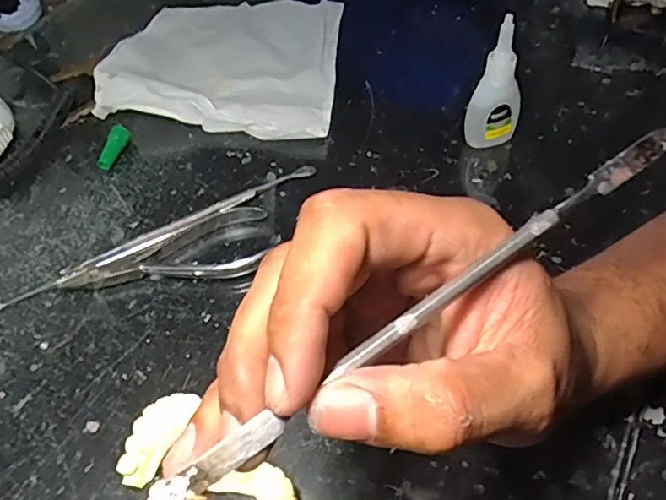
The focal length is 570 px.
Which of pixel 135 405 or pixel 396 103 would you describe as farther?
pixel 396 103

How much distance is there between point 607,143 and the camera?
1.224 ft

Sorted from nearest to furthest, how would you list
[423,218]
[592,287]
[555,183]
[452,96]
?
[423,218], [592,287], [555,183], [452,96]

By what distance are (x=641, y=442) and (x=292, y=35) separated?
0.389 m

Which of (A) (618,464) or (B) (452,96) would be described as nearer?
(A) (618,464)

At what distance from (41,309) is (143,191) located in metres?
0.101

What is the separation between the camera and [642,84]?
407 millimetres

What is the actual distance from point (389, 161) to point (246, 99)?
0.403 ft

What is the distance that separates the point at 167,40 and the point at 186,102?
0.106 metres

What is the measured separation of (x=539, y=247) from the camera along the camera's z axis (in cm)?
32.7

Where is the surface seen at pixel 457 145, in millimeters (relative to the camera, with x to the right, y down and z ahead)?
(84, -71, 386)

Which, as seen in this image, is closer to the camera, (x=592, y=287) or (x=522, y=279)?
(x=522, y=279)

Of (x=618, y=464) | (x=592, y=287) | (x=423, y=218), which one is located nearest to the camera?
(x=423, y=218)

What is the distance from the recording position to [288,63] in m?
0.452

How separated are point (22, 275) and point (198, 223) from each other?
11.2 cm

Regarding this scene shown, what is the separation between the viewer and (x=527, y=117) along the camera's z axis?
397 mm

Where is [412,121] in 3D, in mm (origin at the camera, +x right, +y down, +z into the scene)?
(57, -92, 410)

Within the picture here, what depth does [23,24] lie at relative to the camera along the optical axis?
0.532m

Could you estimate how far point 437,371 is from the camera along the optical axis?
0.132 meters

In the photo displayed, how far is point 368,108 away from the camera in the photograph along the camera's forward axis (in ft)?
1.382

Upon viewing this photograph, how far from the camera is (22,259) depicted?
0.357 meters

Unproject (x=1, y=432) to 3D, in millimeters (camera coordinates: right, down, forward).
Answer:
(-167, 92, 286)

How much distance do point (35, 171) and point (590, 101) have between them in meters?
0.400
